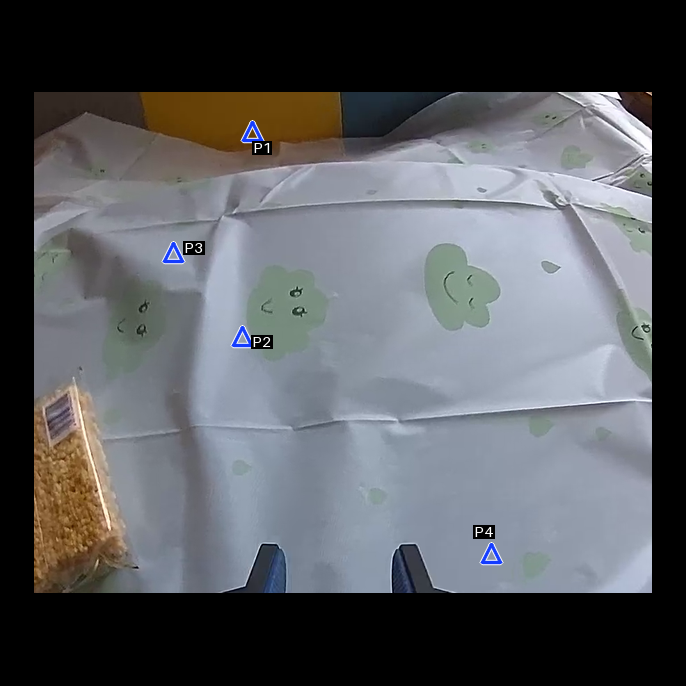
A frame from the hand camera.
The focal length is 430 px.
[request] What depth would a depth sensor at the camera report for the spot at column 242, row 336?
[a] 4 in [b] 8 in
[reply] [b]
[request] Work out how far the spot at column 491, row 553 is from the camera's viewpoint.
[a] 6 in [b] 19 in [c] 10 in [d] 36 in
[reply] [a]
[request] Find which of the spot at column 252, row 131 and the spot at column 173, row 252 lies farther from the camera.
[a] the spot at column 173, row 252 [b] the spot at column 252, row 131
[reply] [b]
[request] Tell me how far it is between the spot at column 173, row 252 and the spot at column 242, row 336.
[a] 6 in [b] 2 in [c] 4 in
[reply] [c]
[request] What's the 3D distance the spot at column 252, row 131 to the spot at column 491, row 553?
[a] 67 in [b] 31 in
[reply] [b]
